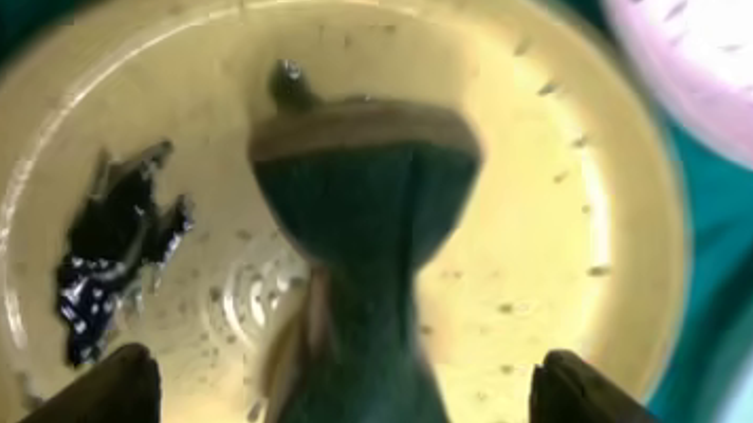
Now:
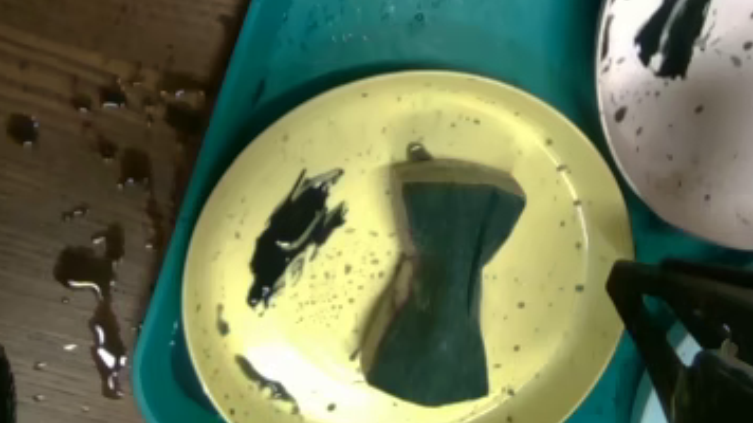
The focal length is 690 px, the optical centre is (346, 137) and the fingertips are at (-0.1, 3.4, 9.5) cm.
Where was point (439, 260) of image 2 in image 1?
[342, 283]
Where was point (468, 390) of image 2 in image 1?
out of view
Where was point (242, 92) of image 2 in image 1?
out of view
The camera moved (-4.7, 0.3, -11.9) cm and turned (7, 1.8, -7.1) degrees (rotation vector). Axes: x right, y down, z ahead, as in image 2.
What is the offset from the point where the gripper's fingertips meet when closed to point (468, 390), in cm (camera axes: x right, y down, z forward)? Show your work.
In image 1: out of view, so can't triangulate
Estimated depth ≈ 28.1 cm
Right of the camera = (x - centre x) × depth / focal length = (468 - 346) × 28.1 / 690 = 5.0 cm
Down from the camera = (y - centre y) × depth / focal length = (390 - 137) × 28.1 / 690 = 10.3 cm
Offset = (right, down, depth) - fingertips = (5.0, 10.3, 28.1) - (-0.1, 3.4, 9.5) = (5.1, 6.9, 18.6) cm
Is that point where the fingertips would close? no
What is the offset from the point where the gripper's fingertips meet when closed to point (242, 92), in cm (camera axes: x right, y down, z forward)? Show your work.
In image 1: out of view, so can't triangulate
Estimated depth ≈ 26.4 cm
Right of the camera = (x - centre x) × depth / focal length = (242 - 346) × 26.4 / 690 = -4.0 cm
Down from the camera = (y - centre y) × depth / focal length = (92 - 137) × 26.4 / 690 = -1.7 cm
Offset = (right, down, depth) - fingertips = (-4.0, -1.7, 26.4) - (-0.1, 3.4, 9.5) = (-3.9, -5.1, 16.9) cm
Is that point where the fingertips would close? no
